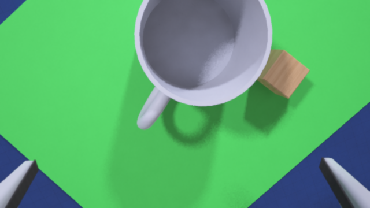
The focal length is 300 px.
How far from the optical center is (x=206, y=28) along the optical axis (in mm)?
272

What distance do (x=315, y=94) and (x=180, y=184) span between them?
0.162 metres

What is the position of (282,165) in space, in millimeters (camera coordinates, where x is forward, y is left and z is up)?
(310, -100, -64)

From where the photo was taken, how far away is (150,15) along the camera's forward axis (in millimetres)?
265

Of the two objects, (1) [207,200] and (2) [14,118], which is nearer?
(2) [14,118]

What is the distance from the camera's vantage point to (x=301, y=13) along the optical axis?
0.930 ft

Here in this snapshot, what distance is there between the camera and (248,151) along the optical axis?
0.303m

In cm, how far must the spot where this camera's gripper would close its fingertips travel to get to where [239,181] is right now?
21.9

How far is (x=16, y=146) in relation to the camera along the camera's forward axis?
27.7 centimetres

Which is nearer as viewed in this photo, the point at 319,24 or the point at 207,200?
the point at 319,24

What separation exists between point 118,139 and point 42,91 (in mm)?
80

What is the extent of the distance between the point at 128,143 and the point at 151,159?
28mm

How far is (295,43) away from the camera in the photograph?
288 mm

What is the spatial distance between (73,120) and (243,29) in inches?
6.75

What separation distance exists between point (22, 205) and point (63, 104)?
0.109 meters

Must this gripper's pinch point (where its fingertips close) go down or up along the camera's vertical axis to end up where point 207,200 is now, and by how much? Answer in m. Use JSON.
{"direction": "down", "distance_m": 0.078}

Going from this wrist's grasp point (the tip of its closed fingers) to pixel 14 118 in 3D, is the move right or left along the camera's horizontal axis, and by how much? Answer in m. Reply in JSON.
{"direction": "left", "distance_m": 0.152}

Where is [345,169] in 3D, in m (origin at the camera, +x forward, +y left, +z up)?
(0.322, -0.172, -0.070)

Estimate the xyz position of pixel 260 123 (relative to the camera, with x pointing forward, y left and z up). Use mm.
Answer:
(299, -75, -20)

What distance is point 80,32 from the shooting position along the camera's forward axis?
0.265 metres

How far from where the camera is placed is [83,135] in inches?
11.09

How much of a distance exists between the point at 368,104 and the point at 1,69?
35.5 cm

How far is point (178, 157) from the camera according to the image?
29.6 centimetres

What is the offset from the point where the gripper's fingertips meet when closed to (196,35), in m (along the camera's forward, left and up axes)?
(0.168, -0.012, 0.083)
